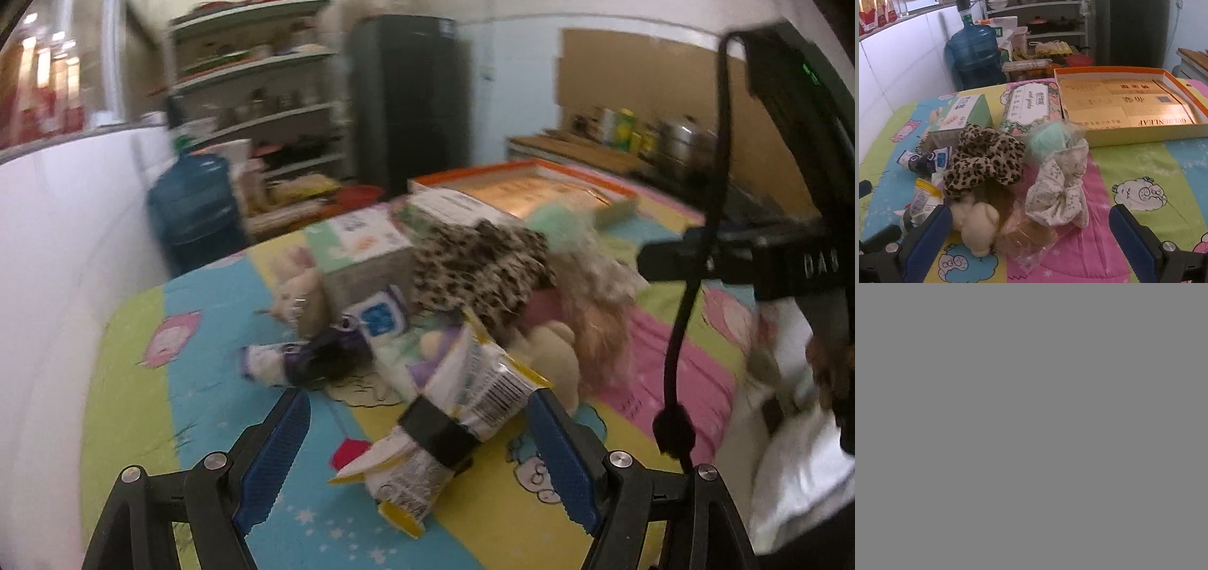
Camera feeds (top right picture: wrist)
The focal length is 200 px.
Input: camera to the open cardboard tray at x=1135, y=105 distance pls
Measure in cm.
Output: Roughly 33.1 cm.
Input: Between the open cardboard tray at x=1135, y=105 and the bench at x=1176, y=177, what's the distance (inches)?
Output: Around 6.6 in.
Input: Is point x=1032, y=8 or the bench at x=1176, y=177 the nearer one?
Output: The bench at x=1176, y=177 is closest.
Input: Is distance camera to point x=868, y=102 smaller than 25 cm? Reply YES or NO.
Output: NO
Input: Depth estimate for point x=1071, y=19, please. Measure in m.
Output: Maybe 1.817 m.
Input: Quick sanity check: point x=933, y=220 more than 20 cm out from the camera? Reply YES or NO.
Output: NO
